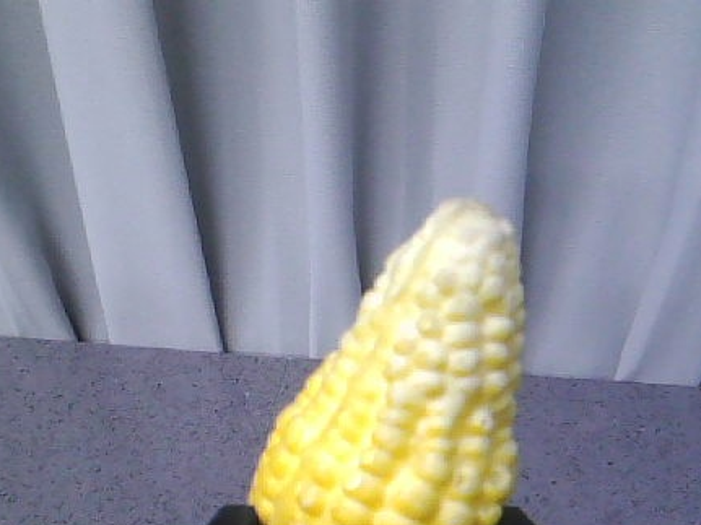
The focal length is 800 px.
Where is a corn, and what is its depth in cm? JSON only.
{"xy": [386, 472], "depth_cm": 10.2}
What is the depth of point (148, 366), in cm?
69.6
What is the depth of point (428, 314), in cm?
10.0
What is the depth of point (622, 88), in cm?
53.3
